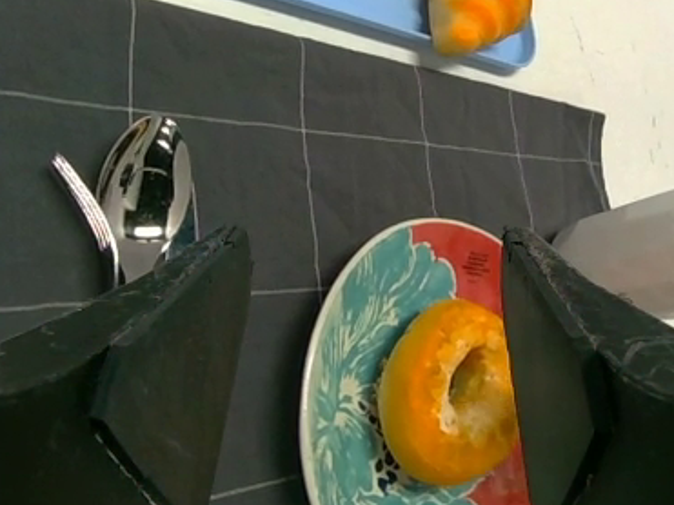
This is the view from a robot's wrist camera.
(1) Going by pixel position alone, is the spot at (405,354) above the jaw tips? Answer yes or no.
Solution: no
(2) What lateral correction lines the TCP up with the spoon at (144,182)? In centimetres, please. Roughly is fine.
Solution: left 10 cm
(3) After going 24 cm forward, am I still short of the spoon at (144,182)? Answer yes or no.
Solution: no
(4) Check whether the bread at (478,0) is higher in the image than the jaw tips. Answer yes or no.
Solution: yes
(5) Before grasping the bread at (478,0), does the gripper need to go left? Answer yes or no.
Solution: no
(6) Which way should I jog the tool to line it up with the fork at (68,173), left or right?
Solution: left
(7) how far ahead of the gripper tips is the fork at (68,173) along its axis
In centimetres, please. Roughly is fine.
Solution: 10 cm
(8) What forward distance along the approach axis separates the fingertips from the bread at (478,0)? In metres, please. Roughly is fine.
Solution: 0.30 m
